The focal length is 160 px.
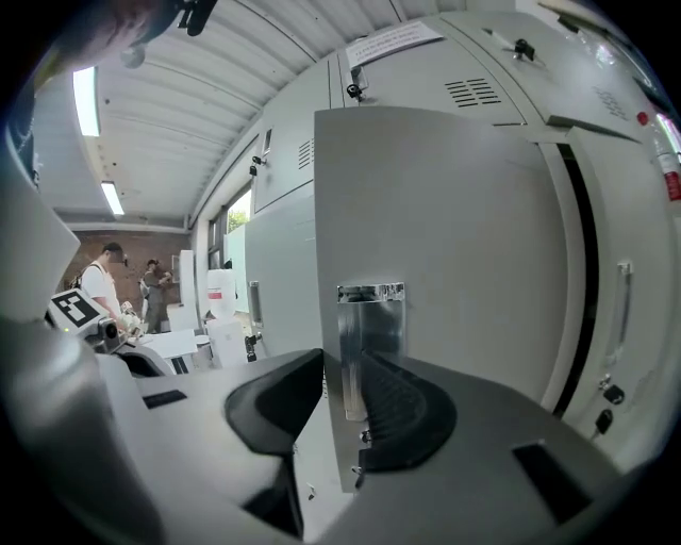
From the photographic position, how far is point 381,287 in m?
0.100

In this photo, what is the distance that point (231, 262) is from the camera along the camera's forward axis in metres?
2.357

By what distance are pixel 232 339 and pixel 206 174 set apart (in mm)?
2563

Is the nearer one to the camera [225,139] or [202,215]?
[225,139]

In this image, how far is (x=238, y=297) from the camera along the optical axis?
7.392 feet

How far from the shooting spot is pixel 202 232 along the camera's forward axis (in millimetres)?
2914

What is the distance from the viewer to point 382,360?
0.083 meters

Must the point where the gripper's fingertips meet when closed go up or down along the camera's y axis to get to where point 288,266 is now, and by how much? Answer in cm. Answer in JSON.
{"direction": "up", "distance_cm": 6.3}

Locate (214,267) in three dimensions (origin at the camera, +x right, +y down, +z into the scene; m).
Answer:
(-2.776, -0.089, 2.970)

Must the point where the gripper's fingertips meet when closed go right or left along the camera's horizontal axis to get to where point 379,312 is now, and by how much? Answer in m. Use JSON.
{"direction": "right", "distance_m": 0.031}

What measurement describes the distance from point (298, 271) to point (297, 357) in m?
0.202

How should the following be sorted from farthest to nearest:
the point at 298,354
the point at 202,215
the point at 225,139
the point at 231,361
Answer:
the point at 202,215
the point at 225,139
the point at 231,361
the point at 298,354

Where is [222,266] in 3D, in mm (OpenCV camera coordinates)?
(-2125, -92, 2494)

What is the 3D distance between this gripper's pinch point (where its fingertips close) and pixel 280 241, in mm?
255

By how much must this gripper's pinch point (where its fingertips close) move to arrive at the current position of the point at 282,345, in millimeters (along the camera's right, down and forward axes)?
(-117, 100, 200)

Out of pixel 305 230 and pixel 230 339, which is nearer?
pixel 305 230

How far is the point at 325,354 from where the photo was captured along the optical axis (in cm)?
10.4

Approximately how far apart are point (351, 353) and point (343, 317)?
1.00 inches

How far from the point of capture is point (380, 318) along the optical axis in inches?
3.90

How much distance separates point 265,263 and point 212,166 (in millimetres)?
2796

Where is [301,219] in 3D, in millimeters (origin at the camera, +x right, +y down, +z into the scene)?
(-72, -93, 275)

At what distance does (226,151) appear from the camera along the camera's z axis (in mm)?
1556

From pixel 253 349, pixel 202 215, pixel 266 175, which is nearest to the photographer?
pixel 253 349

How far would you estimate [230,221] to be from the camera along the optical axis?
8.135 feet

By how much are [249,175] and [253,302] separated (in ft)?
7.422

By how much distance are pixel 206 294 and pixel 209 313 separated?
0.819m

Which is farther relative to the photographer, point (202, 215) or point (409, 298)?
point (202, 215)
